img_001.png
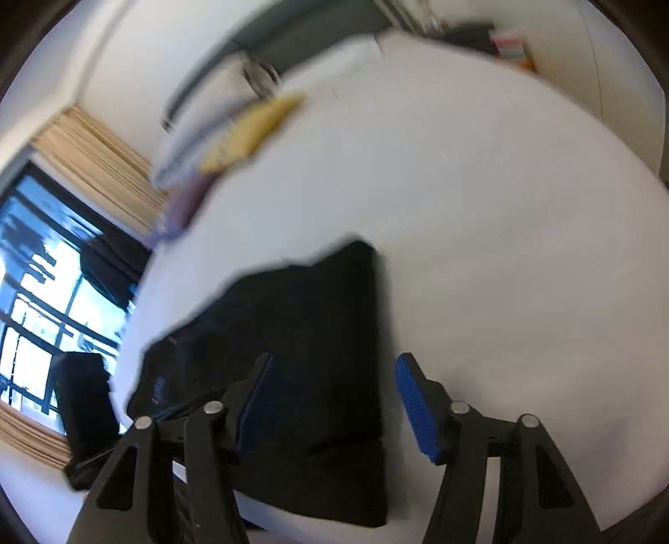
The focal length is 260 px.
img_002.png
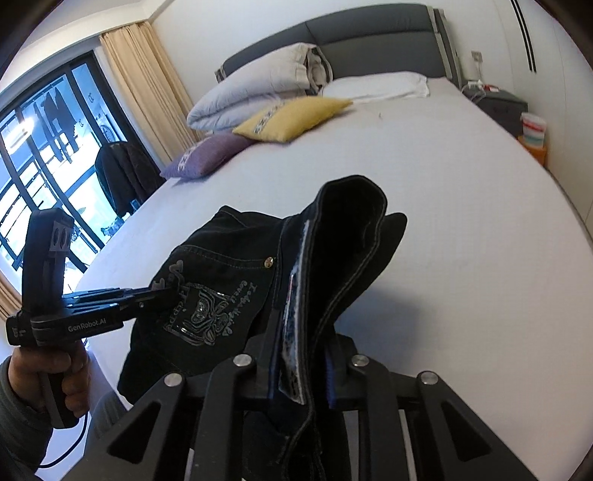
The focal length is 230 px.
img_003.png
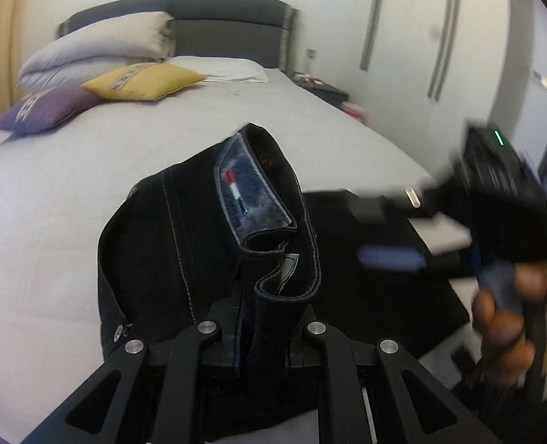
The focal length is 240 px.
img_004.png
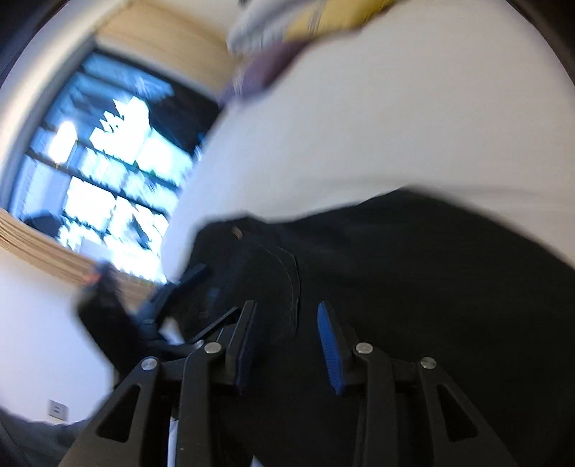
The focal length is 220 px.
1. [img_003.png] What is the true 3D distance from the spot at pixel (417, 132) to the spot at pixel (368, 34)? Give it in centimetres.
112.1 centimeters
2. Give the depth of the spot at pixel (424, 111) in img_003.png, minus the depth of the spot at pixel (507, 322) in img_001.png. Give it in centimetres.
113.1 centimeters
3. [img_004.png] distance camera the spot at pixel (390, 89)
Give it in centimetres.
22.3 centimeters
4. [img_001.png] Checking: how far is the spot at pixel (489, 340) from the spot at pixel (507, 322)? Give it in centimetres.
2.0 centimeters
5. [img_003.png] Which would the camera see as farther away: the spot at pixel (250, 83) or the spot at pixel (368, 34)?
the spot at pixel (368, 34)
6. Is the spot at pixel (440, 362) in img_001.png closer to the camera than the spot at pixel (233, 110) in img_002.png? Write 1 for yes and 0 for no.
1
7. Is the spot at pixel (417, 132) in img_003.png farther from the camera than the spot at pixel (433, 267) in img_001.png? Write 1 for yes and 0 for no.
1
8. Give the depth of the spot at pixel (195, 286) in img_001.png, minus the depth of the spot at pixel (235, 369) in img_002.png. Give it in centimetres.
48.5 centimeters
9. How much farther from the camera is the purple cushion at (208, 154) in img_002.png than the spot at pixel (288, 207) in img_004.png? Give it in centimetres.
69.2 centimeters
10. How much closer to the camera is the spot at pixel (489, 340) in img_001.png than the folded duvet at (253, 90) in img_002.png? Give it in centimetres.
121.0 centimeters
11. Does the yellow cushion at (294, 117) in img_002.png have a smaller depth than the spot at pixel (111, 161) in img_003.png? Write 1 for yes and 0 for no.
0
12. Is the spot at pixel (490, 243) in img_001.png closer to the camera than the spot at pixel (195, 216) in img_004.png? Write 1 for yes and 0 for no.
1
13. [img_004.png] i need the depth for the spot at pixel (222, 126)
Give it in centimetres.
89.2 centimeters
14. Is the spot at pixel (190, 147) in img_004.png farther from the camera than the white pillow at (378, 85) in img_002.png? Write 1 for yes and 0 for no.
1
